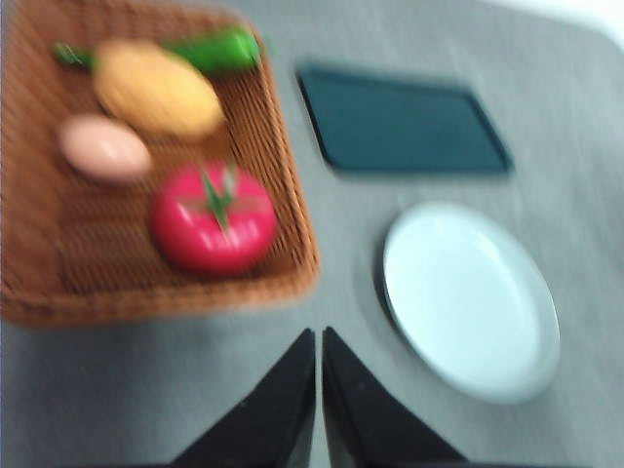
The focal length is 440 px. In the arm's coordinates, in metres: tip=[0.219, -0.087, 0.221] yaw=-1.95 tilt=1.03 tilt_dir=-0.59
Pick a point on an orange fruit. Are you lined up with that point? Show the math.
Orange fruit: pixel (156, 87)
Going straight down, the gripper lands at: (215, 465)
Gap right in the image ≈ -0.087 m
Gap up in the image ≈ 0.234 m
Image right, in the arm's axes = (cos(yaw), sin(yaw)) = (cos(-1.95), sin(-1.95)) = (-0.370, -0.929)
Image up, in the arm's axes = (-sin(yaw), cos(yaw)) = (0.929, -0.370)
Move = gap right * image right + gap up * image up = -0.087 * (-0.370, -0.929) + 0.234 * (0.929, -0.370) = (0.250, -0.006) m
Target = tip + move = (0.219, -0.087) + (0.250, -0.006) = (0.469, -0.093) m
Length of the move = sqrt(0.250^2 + (-0.006)^2) = 0.250 m
Lined up (within 0.02 m)? 0.250 >= 0.02, so no
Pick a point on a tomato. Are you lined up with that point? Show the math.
Tomato: pixel (214, 216)
Going straight down, the gripper lands at: (215, 465)
Gap right in the image ≈ -0.031 m
Gap up in the image ≈ 0.126 m
Image right, in the arm's axes = (cos(yaw), sin(yaw)) = (cos(-1.95), sin(-1.95)) = (-0.370, -0.929)
Image up, in the arm's axes = (-sin(yaw), cos(yaw)) = (0.929, -0.370)
Move = gap right * image right + gap up * image up = -0.031 * (-0.370, -0.929) + 0.126 * (0.929, -0.370) = (0.129, -0.018) m
Target = tip + move = (0.219, -0.087) + (0.129, -0.018) = (0.348, -0.105) m
Length of the move = sqrt(0.129^2 + (-0.018)^2) = 0.130 m
Lined up (within 0.02 m)? 0.130 >= 0.02, so no
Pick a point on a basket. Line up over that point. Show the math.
Basket: pixel (288, 209)
Going straight down, the gripper lands at: (215, 465)
Gap right in the image ≈ 0.021 m
Gap up in the image ≈ 0.160 m
Image right, in the arm's axes = (cos(yaw), sin(yaw)) = (cos(-1.95), sin(-1.95)) = (-0.370, -0.929)
Image up, in the arm's axes = (-sin(yaw), cos(yaw)) = (0.929, -0.370)
Move = gap right * image right + gap up * image up = 0.021 * (-0.370, -0.929) + 0.160 * (0.929, -0.370) = (0.141, -0.079) m
Target = tip + move = (0.219, -0.087) + (0.141, -0.079) = (0.360, -0.166) m
Length of the move = sqrt(0.141^2 + (-0.079)^2) = 0.162 m
Lined up to begin with (within 0.02 m)? 0.162 >= 0.02, so no
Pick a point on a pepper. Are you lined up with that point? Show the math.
Pepper: pixel (217, 50)
Going straight down, the gripper lands at: (215, 465)
Gap right in the image ≈ -0.051 m
Gap up in the image ≈ 0.301 m
Image right, in the arm's axes = (cos(yaw), sin(yaw)) = (cos(-1.95), sin(-1.95)) = (-0.370, -0.929)
Image up, in the arm's axes = (-sin(yaw), cos(yaw)) = (0.929, -0.370)
Move = gap right * image right + gap up * image up = -0.051 * (-0.370, -0.929) + 0.301 * (0.929, -0.370) = (0.298, -0.064) m
Target = tip + move = (0.219, -0.087) + (0.298, -0.064) = (0.517, -0.151) m
Length of the move = sqrt(0.298^2 + (-0.064)^2) = 0.305 m
Lined up (within 0.02 m)? 0.305 >= 0.02, so no
